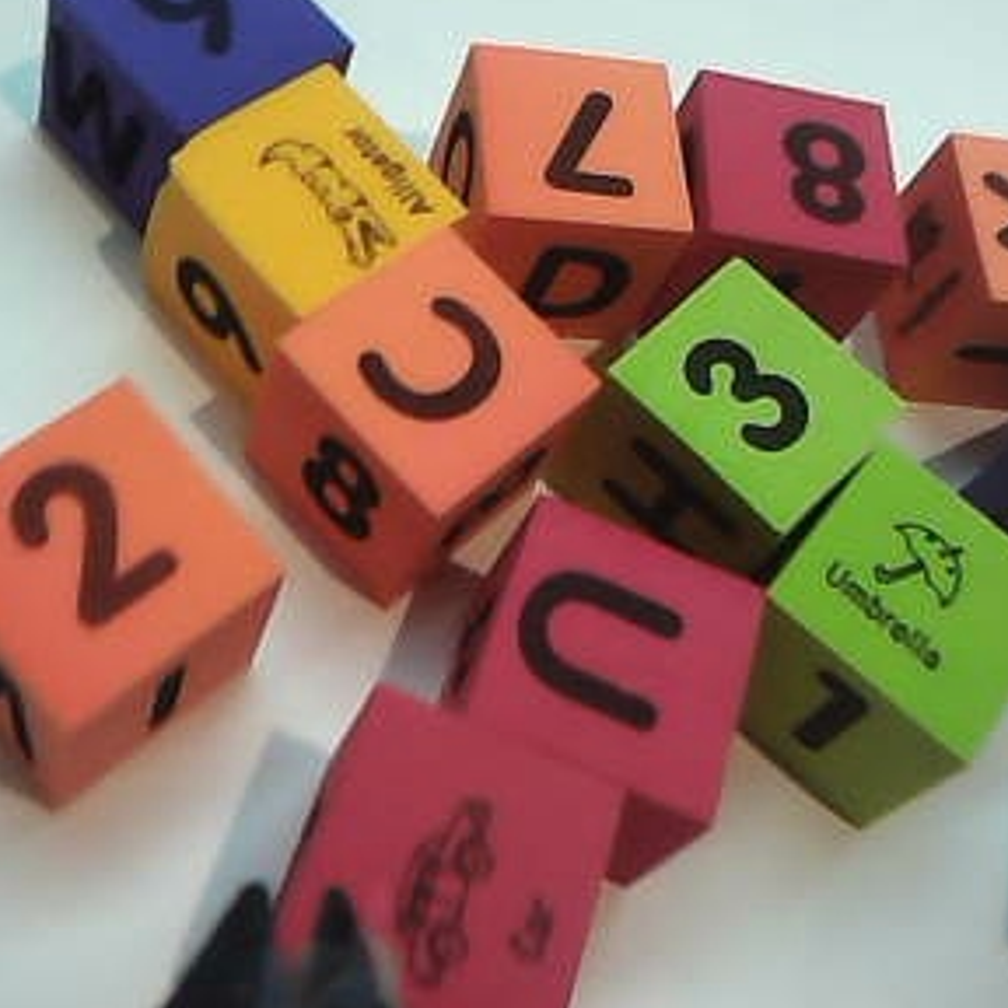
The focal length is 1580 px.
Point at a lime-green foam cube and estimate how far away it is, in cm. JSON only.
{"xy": [908, 617], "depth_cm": 32.5}
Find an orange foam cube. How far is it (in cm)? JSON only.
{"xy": [558, 145], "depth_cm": 36.9}
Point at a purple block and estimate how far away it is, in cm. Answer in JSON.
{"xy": [169, 33], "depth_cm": 36.0}
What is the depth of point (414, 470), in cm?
31.5
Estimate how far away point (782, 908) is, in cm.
33.7
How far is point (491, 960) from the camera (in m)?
0.27
